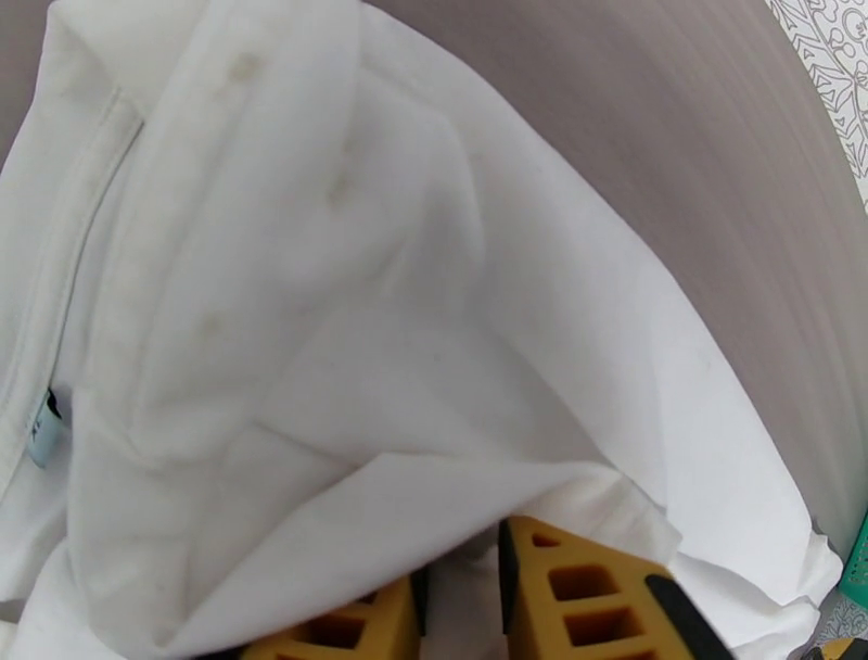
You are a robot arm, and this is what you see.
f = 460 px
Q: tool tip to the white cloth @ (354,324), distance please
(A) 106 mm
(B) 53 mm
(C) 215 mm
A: (B) 53 mm
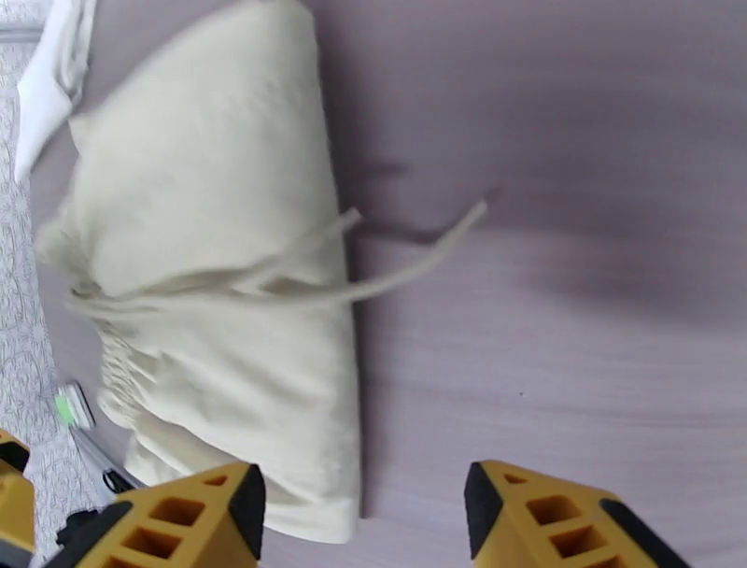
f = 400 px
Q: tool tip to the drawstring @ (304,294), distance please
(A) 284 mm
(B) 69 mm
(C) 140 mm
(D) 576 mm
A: (B) 69 mm
